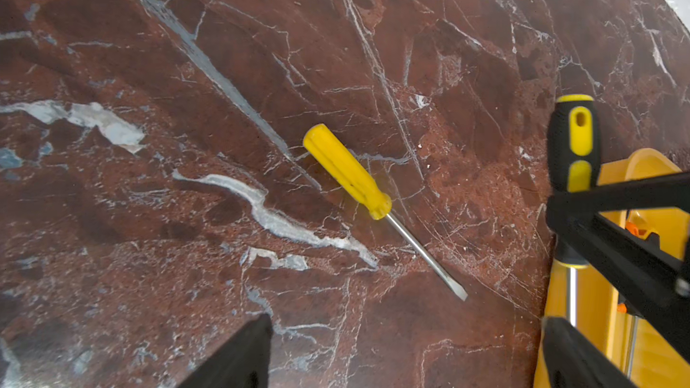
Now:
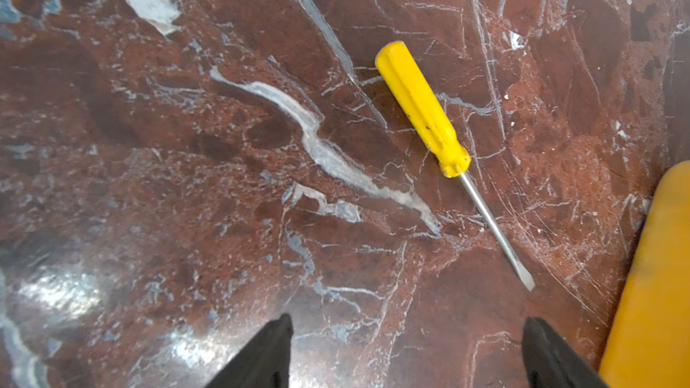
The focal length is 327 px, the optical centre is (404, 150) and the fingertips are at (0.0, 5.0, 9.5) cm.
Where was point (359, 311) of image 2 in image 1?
[315, 342]
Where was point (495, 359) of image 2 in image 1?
[441, 364]
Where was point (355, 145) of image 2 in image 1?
[296, 208]
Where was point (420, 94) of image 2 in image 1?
[341, 161]
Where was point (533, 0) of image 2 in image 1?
[431, 67]
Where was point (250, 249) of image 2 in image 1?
[217, 307]
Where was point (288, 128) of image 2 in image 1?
[239, 205]
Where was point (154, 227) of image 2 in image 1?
[137, 303]
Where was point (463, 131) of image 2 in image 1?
[386, 180]
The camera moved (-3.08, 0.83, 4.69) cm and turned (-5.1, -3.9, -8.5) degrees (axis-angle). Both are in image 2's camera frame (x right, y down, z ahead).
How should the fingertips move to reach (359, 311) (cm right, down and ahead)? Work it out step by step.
Same point in image 1: (315, 342)
Lens distortion: small
With the camera's turn undone = (315, 342) rotated by (5.1, 3.9, 8.5) degrees = (318, 289)
Disparity in x = 318 - 359 = -41 px
Pixels from centre = 318 - 404 = -86 px
Depth = (focal length * move right - pixels from centre * move ahead) / disparity = (327 * (-3.08) - (-86) * 4.69) / (-41) = (-1007.16 - (-403.34)) / (-41) = -603.82 / (-41) = 14.7 cm
Right of the camera: about -2.0 cm
Down from the camera: about 6.8 cm
Offset = (right, down, depth) - fingertips = (-2.0, 6.8, 14.7) - (0.0, 5.0, 9.5) = (-2.0, 1.8, 5.2) cm
Between the fingers? no
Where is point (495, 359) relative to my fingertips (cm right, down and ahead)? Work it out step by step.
Same point in image 1: (441, 364)
Lens distortion: small
With the camera's turn undone = (441, 364) rotated by (5.1, 3.9, 8.5) degrees = (433, 330)
Disparity in x = 433 - 495 = -62 px
Pixels from centre = 433 - 404 = 29 px
Depth = (focal length * move right - pixels from centre * move ahead) / disparity = (327 * (-3.08) - 29 * 4.69) / (-62) = (-1007.16 - 136.01) / (-62) = -1143.17 / (-62) = 18.4 cm
Right of the camera: about 5.2 cm
Down from the camera: about 11.0 cm
Offset = (right, down, depth) - fingertips = (5.2, 11.0, 18.4) - (0.0, 5.0, 9.5) = (5.2, 6.0, 8.9) cm
Between the fingers? no
